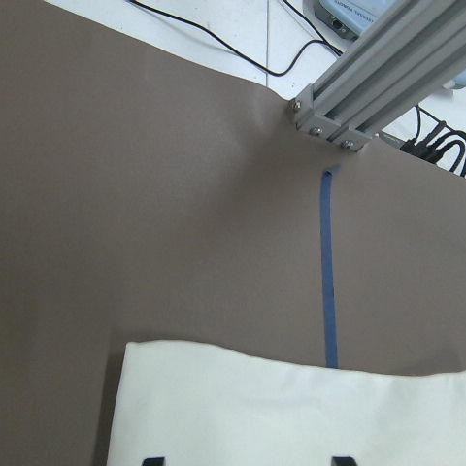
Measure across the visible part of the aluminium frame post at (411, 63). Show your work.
Physical span ≈ 6.6 cm
Endpoints: (378, 18), (432, 92)
Apparent span = √((432 − 378)² + (92 − 18)²) = 92 px
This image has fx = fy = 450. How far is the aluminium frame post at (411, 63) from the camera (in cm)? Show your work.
Depth = focal length × physical span / apparent span = 450 × 6.6 / 92 = 32.3 cm
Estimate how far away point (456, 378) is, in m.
0.36
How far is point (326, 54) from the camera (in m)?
0.62
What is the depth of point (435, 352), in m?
0.36
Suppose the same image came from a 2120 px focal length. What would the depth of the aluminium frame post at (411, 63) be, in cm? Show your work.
Depth = focal length × physical span / apparent span = 2120 × 6.6 / 92 = 152.1 cm
